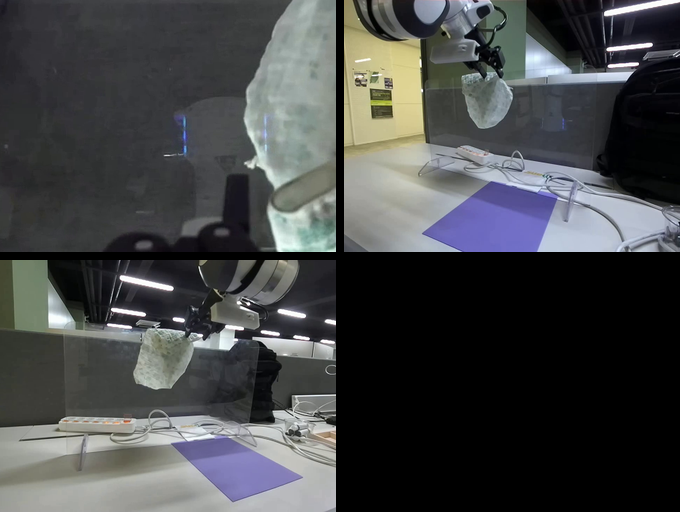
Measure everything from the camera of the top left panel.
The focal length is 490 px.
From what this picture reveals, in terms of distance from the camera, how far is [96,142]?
23.86 inches

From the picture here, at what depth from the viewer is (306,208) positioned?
0.17m

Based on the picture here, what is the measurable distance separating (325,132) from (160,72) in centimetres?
43.1

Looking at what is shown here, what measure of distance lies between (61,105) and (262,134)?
43.2 centimetres

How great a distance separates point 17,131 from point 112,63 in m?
0.14

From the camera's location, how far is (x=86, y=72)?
632mm

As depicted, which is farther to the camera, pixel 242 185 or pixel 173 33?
pixel 173 33

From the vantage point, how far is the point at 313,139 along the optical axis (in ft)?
0.66

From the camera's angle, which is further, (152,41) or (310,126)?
(152,41)

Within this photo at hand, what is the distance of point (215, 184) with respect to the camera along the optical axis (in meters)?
0.58

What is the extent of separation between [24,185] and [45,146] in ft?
0.17

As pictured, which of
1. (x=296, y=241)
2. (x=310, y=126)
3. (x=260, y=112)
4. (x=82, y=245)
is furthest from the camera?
(x=82, y=245)

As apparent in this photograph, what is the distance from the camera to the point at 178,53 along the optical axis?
624mm

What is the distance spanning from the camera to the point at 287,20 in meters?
0.26

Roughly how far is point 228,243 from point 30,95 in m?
0.55

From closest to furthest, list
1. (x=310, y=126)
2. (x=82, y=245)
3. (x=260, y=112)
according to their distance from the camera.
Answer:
(x=310, y=126) → (x=260, y=112) → (x=82, y=245)

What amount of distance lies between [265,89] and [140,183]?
14.50 inches

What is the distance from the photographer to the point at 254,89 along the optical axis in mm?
252

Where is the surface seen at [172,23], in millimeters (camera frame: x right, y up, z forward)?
(7, 130, 636)

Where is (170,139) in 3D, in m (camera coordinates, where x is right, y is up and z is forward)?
(0.004, -0.017, 0.596)

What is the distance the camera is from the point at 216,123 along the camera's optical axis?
0.59 metres

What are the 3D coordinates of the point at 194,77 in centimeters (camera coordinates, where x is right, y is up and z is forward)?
(3.4, 6.0, 61.3)

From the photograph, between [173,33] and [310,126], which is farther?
[173,33]
